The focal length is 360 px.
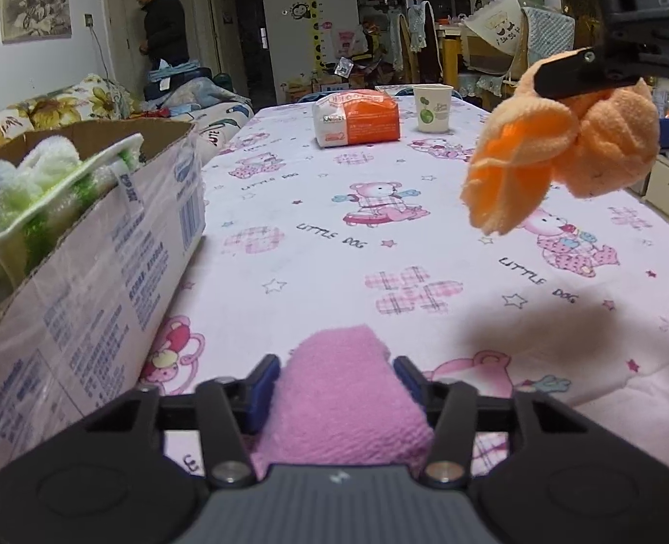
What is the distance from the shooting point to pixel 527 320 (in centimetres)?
17.4

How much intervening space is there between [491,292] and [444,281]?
0.03 metres

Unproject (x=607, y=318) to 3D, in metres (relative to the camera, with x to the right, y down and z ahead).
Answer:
(0.157, 0.026, 0.164)

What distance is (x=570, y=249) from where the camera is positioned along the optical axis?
0.730 feet

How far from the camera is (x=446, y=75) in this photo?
5.844 feet

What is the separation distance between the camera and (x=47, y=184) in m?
0.13

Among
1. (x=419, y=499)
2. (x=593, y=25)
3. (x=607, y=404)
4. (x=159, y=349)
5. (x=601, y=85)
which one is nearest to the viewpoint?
(x=419, y=499)

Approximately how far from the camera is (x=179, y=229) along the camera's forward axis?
22.0 centimetres

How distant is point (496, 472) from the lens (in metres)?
0.06

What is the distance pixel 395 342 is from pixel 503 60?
187.7 centimetres

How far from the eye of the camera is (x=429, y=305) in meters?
0.19

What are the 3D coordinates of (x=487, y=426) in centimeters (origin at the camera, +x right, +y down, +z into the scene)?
(4.2, 4.2, 8.6)

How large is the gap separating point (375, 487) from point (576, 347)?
0.500 feet

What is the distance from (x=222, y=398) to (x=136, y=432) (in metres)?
0.03

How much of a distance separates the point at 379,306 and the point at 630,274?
0.18 metres

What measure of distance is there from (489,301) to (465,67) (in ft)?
6.87

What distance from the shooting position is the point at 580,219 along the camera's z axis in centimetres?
25.6

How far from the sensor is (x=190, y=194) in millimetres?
237

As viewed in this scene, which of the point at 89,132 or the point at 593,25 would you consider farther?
the point at 593,25

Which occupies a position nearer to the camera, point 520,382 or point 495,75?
point 520,382

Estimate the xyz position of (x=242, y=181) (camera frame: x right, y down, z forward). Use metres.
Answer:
(-0.105, -0.103, 0.396)

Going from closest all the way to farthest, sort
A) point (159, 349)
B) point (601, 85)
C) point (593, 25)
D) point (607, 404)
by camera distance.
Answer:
point (601, 85)
point (607, 404)
point (159, 349)
point (593, 25)

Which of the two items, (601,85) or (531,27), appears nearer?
(601,85)
